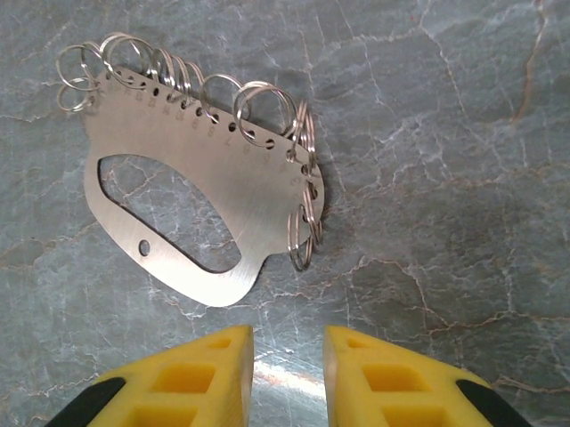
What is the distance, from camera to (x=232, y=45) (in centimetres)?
14.8

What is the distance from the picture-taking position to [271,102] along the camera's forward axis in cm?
13.8

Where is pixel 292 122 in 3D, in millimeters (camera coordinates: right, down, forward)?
(2, -34, 133)

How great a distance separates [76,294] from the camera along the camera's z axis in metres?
0.19

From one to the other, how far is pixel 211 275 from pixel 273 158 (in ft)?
0.18

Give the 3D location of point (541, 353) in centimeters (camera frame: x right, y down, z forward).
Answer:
(7.0, 3.9, 9.5)

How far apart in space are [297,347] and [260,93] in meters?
0.10

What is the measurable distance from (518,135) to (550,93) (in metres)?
0.01

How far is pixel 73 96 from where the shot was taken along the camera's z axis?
0.20 metres

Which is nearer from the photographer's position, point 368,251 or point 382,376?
point 382,376

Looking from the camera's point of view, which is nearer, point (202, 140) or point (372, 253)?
point (372, 253)

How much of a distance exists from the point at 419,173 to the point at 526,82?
3.8 cm

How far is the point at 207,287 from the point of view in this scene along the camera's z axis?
14.9cm

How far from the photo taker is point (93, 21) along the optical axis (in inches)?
7.66

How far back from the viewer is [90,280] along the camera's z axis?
18.6 centimetres

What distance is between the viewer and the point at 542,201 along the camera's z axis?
0.10 meters

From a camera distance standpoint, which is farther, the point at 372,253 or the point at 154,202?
the point at 154,202

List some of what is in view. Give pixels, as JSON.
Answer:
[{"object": "loose split rings", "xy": [303, 236]}, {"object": "keyring", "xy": [187, 147]}]
